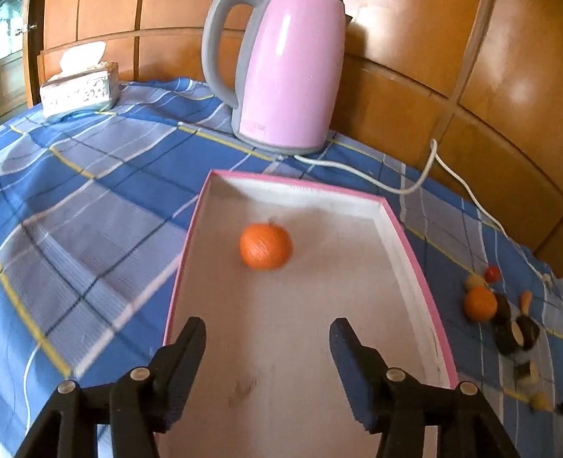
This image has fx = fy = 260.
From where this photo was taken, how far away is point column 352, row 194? Roughly 27.1 cm
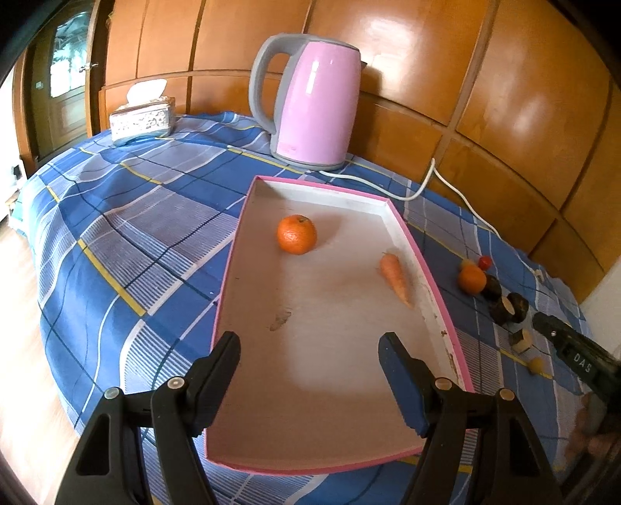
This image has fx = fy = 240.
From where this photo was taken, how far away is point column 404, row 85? Roughly 37.5 cm
